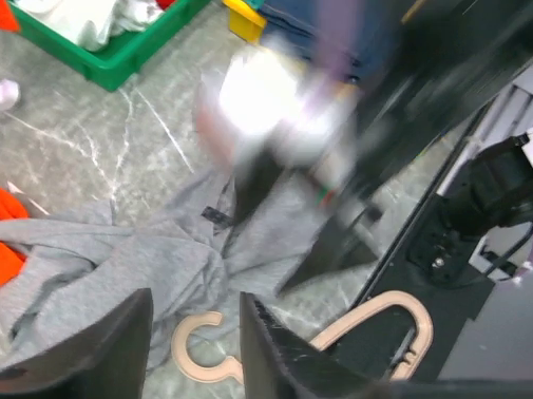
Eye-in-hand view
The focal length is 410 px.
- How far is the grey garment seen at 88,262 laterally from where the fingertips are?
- 0.129m to the left.
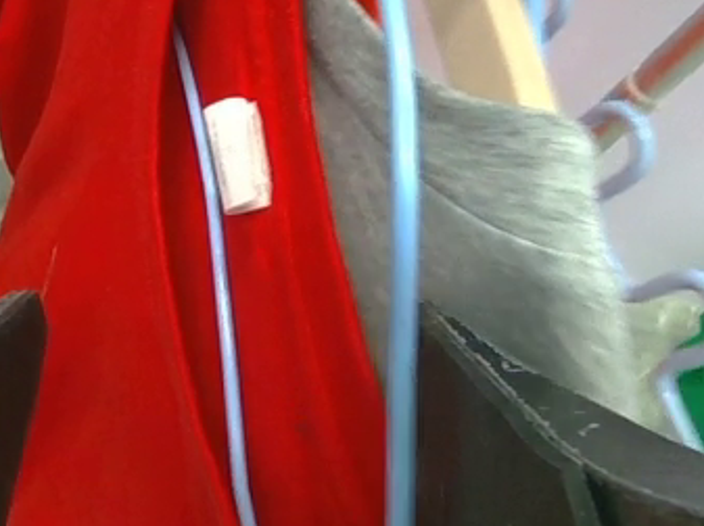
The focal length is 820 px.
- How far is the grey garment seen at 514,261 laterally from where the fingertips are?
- 0.045m to the right.
